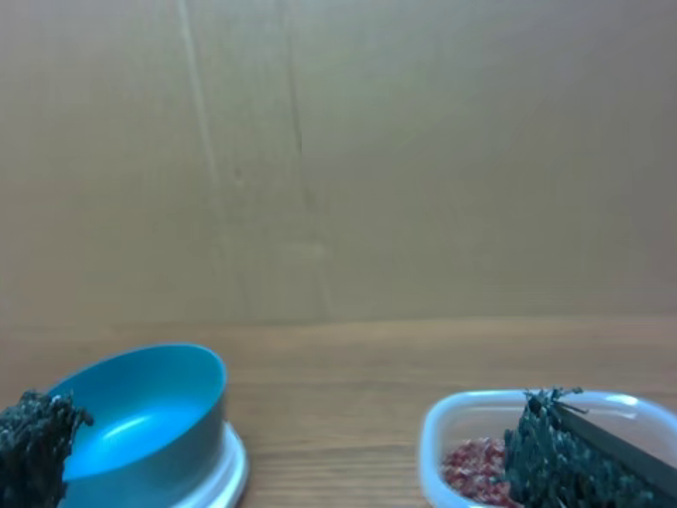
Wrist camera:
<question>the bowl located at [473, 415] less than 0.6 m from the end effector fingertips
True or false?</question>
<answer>true</answer>
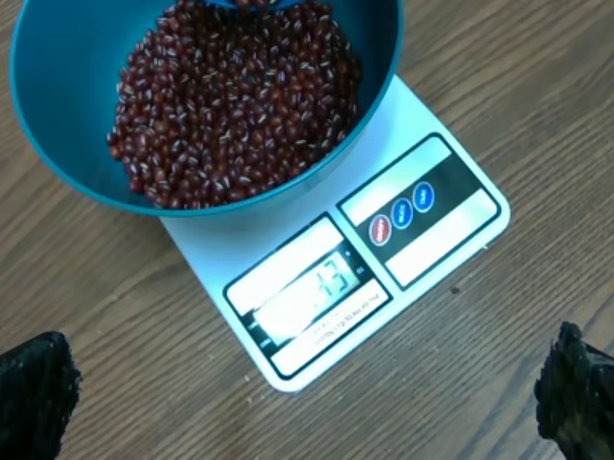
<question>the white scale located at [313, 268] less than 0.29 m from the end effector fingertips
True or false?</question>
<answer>true</answer>
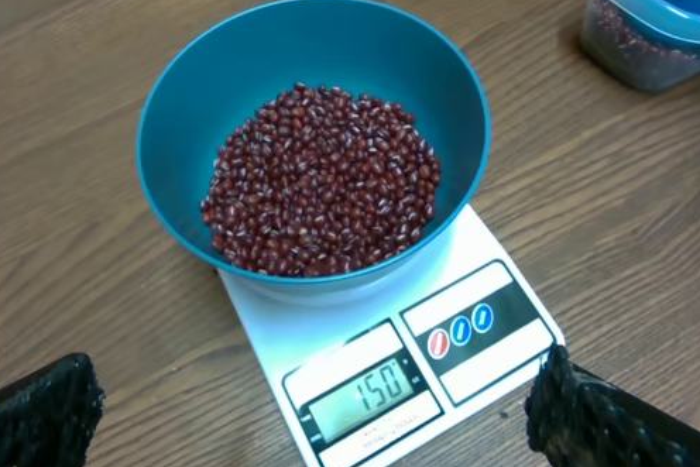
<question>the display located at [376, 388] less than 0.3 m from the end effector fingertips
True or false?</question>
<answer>true</answer>
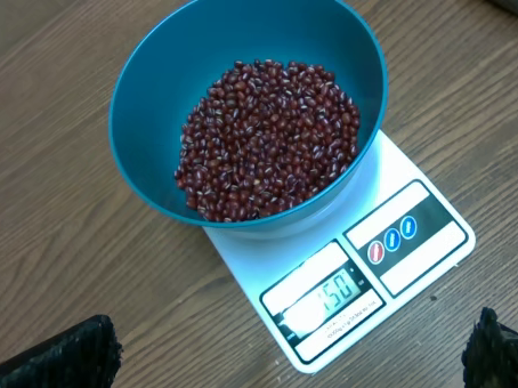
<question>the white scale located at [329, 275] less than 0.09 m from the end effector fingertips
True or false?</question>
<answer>false</answer>
